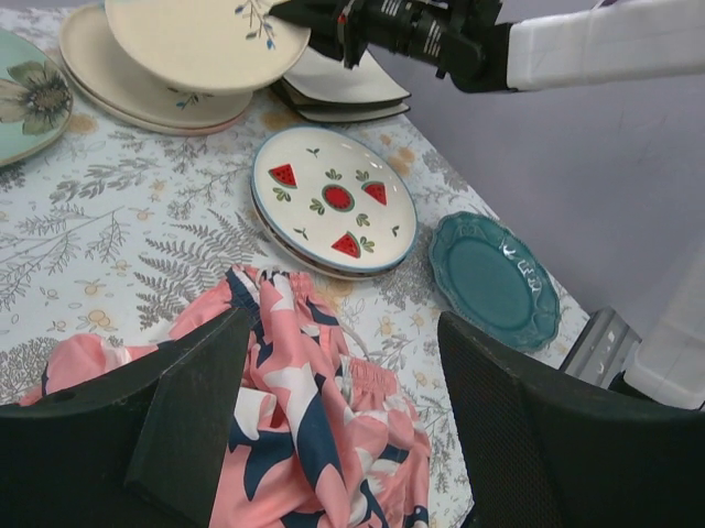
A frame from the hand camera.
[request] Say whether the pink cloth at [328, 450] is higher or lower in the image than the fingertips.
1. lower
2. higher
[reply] 1
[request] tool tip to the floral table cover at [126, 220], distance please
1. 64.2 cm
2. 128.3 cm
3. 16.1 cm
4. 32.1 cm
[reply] 4
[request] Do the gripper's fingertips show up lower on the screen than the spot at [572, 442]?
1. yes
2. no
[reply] 2
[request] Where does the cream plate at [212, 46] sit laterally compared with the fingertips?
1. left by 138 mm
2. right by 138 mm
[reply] 1
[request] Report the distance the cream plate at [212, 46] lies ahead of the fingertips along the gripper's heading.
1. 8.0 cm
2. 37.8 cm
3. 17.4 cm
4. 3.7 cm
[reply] 2
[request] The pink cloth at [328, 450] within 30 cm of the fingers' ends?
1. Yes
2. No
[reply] 1
